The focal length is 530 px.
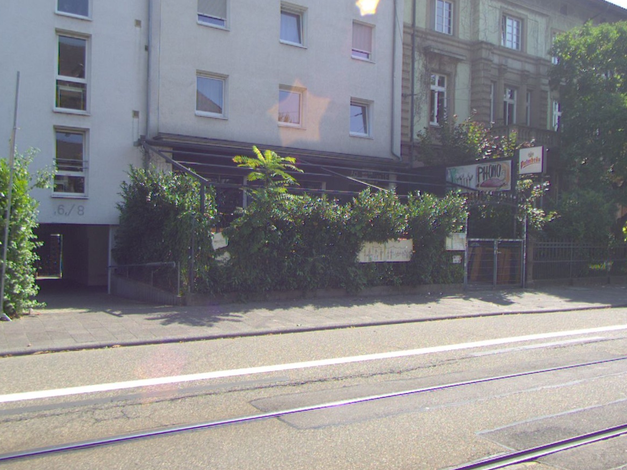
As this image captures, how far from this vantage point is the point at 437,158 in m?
19.8

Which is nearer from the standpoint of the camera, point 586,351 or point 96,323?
point 586,351

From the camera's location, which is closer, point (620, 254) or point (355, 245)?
point (355, 245)

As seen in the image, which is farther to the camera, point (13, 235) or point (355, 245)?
point (355, 245)

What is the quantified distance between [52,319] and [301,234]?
575cm

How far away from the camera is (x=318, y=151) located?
61.9 feet

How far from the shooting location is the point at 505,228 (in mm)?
18065

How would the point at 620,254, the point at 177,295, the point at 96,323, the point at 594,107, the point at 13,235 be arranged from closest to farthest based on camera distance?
the point at 96,323 < the point at 13,235 < the point at 177,295 < the point at 594,107 < the point at 620,254

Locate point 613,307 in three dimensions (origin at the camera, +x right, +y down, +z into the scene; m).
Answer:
(6.95, 1.63, 13.27)

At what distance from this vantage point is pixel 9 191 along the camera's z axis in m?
8.82

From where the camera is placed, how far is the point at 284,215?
11.2 m

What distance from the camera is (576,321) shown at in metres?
10.2

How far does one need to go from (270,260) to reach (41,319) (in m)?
4.88

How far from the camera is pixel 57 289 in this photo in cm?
1587

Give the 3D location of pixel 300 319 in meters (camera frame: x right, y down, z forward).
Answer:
(-0.26, 1.50, 9.83)

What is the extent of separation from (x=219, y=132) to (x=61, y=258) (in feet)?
35.6

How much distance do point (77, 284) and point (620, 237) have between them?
2237 cm

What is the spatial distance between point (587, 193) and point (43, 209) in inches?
683

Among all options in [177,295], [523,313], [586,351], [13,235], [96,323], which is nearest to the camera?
[586,351]

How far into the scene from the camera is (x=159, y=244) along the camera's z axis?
1188cm

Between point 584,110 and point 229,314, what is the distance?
17.0 metres

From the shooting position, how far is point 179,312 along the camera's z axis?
9762 mm

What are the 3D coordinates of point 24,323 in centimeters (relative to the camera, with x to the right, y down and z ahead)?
(-477, 141, 823)
